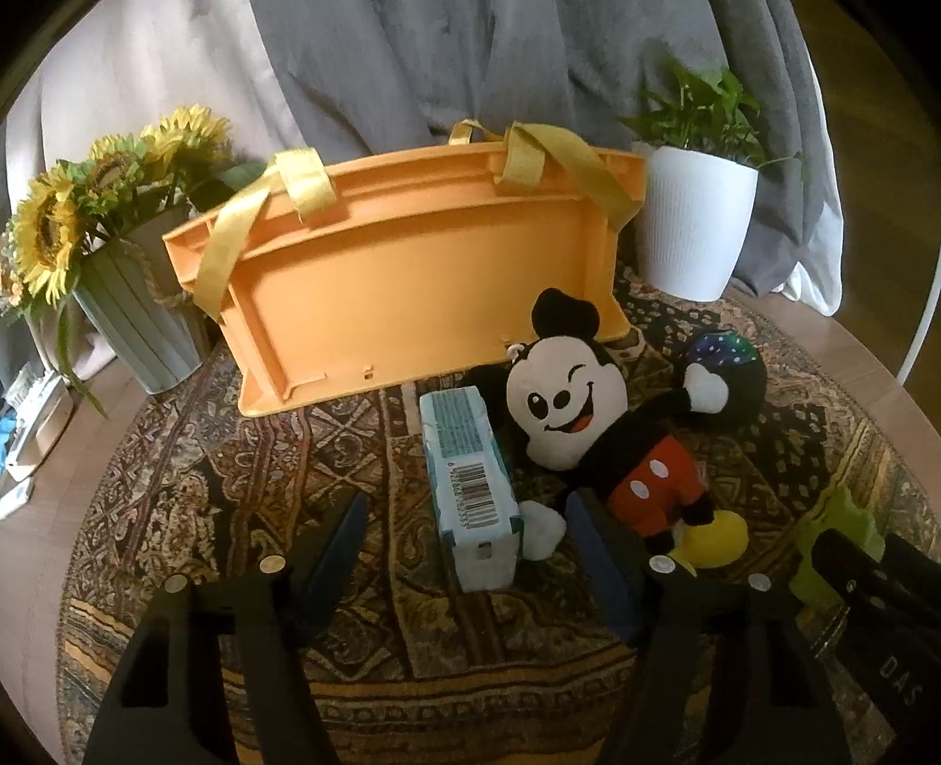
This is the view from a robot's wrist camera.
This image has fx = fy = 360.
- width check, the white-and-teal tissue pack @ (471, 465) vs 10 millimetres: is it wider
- Yes.
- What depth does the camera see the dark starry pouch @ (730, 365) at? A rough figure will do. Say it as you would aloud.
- One hundred forty-nine millimetres.
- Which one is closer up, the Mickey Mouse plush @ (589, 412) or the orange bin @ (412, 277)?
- The Mickey Mouse plush.
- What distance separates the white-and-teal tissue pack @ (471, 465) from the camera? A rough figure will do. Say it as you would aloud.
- One hundred twenty-two millimetres.
